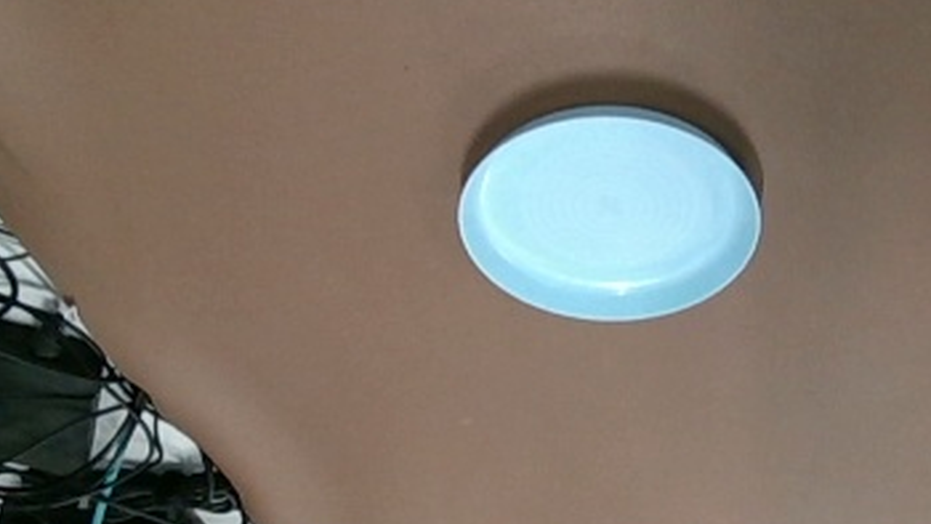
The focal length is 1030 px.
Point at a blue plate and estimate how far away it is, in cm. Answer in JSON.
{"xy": [610, 214], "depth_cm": 64.9}
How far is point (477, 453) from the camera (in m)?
0.92
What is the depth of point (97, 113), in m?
0.60
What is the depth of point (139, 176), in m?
0.64
